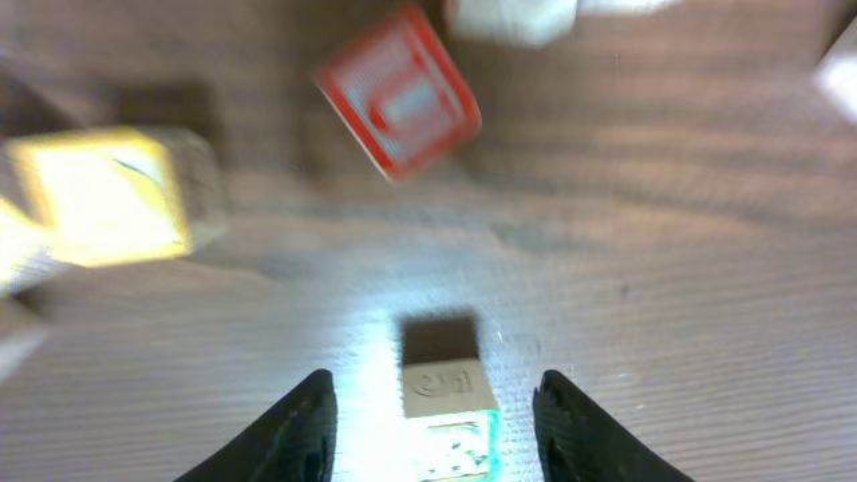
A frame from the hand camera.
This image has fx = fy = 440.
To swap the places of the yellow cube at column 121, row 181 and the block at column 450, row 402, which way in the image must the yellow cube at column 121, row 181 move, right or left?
right
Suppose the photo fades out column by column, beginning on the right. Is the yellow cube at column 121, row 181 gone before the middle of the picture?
no
